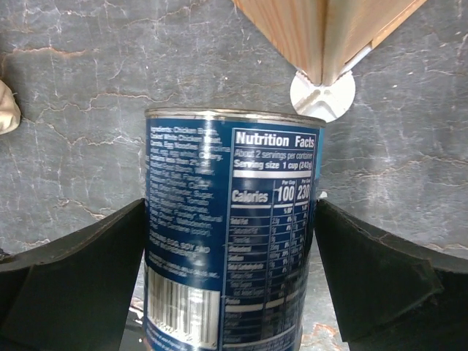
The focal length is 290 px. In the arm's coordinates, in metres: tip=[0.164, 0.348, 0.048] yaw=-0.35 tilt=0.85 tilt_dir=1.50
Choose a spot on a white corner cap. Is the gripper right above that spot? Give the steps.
White corner cap: at (324, 102)
Going straight down, the gripper lands at: (230, 208)
Gap right in the picture ≈ 0.046 m
Gap up in the picture ≈ 0.056 m
Picture right, in the arm's axes = (cos(yaw), sin(yaw)) = (cos(-0.35), sin(-0.35)) = (0.939, -0.343)
Picture up, in the arm's axes = (-sin(yaw), cos(yaw)) = (0.343, 0.939)
Move = gap right × picture right + gap up × picture up = 0.046 × (0.939, -0.343) + 0.056 × (0.343, 0.939) = (0.062, 0.037) m
Target = tip + move = (0.164, 0.348) + (0.062, 0.037) = (0.226, 0.385) m
Length of the move = √(0.062² + 0.037²) = 0.072 m
Lined up (within 0.02 m)? 0.072 ≥ 0.02, so no
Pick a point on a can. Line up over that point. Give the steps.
Can: at (232, 173)
Going straight down, the gripper lands at: (230, 208)
Gap right in the picture ≈ 0.016 m
Gap up in the picture ≈ 0.022 m
Picture right, in the arm's axes = (cos(yaw), sin(yaw)) = (cos(-0.35), sin(-0.35)) = (0.939, -0.343)
Picture up, in the arm's axes = (-sin(yaw), cos(yaw)) = (0.343, 0.939)
Move = gap right × picture right + gap up × picture up = 0.016 × (0.939, -0.343) + 0.022 × (0.343, 0.939) = (0.023, 0.015) m
Target = tip + move = (0.164, 0.348) + (0.023, 0.015) = (0.187, 0.363) m
Length of the move = √(0.023² + 0.015²) = 0.027 m
Already lined up (within 0.02 m)? 0.027 ≥ 0.02, so no
